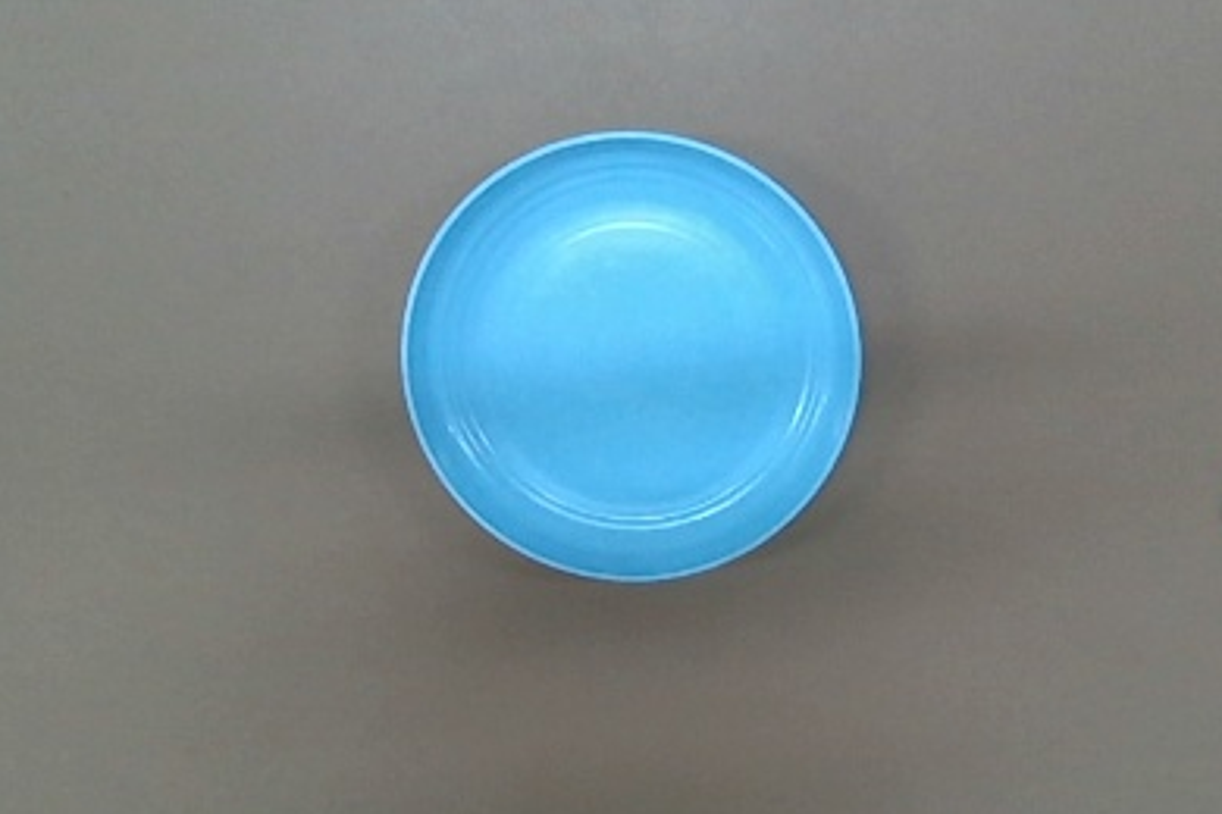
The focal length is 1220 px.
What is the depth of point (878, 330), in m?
0.547
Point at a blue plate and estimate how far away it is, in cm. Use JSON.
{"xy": [631, 355], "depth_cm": 54.0}
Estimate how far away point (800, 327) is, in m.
0.536
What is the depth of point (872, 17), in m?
0.517
